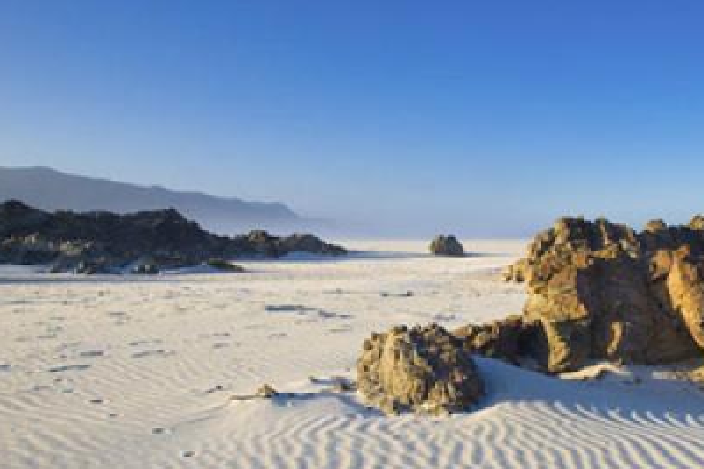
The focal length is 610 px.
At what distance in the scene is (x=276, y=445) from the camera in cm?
551

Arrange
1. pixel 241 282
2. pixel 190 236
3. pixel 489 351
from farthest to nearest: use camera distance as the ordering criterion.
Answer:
pixel 190 236 > pixel 241 282 > pixel 489 351

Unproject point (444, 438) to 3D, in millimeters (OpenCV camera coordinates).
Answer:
(846, 1853, 5373)

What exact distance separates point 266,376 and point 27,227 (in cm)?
3694

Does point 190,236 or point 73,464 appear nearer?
point 73,464

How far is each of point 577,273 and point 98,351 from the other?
7.60m

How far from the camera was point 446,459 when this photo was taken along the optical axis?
4878 mm

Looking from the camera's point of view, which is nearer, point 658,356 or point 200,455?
point 200,455

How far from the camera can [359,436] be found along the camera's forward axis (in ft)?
18.2

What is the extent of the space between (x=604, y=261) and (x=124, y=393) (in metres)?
6.09

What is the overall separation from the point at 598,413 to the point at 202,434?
12.6ft

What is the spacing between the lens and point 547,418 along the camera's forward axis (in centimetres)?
558

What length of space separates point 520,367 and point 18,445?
16.5ft

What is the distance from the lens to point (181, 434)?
20.0 ft

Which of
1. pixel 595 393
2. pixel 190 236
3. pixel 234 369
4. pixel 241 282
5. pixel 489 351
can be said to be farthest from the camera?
pixel 190 236

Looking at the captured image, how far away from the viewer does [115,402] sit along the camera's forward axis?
24.4 ft

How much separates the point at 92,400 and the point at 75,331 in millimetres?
5793

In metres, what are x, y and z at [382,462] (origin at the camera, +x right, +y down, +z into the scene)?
(0.26, 1.87, 4.90)

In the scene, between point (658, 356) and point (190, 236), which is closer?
point (658, 356)

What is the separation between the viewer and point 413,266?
34305 mm

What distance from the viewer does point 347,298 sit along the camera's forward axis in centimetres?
1903

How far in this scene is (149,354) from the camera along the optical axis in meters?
10.3

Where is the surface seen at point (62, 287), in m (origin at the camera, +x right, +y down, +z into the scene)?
(-9.29, 1.98, 23.27)
